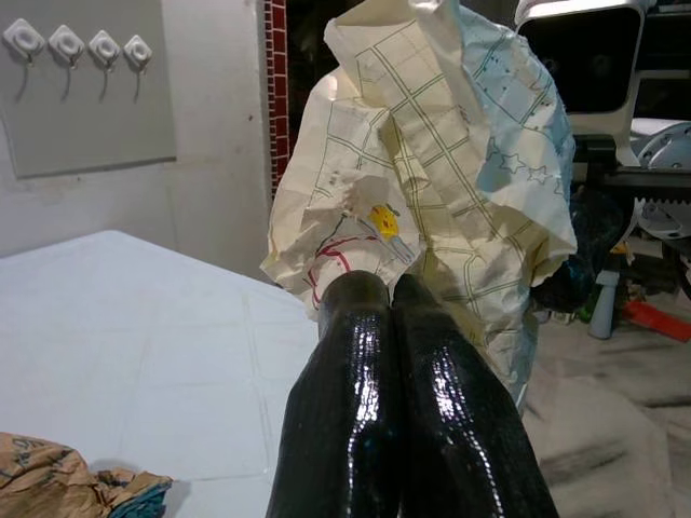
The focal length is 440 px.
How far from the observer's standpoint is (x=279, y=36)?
1.02 metres

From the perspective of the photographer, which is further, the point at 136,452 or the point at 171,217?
the point at 171,217

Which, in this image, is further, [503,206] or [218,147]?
[218,147]

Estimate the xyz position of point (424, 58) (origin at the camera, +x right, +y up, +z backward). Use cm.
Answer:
(1.8, 4.8, -10.3)

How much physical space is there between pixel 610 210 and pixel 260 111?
1.02 meters

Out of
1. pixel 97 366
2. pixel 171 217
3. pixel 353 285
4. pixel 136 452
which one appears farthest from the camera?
pixel 171 217

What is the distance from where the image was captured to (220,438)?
0.34 m

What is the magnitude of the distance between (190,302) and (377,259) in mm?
501

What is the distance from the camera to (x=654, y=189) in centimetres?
15.8

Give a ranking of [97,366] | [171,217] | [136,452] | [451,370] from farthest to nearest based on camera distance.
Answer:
[171,217] → [97,366] → [136,452] → [451,370]

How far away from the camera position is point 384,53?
0.11 metres

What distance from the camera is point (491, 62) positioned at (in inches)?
3.88

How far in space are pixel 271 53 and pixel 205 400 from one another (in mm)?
879

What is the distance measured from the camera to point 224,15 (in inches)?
36.39

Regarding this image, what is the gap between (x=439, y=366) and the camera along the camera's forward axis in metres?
0.07

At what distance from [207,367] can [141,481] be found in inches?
6.15

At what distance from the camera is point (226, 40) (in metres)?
0.94

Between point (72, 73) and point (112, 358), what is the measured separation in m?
0.55

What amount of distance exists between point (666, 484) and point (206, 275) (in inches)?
47.88

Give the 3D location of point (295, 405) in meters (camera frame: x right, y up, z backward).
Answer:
(-0.008, -0.022, -0.064)

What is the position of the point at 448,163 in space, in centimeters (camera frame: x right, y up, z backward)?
(2.4, 2.4, -10.7)

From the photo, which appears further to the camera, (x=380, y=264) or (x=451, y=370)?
(x=380, y=264)

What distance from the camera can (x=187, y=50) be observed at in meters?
0.88
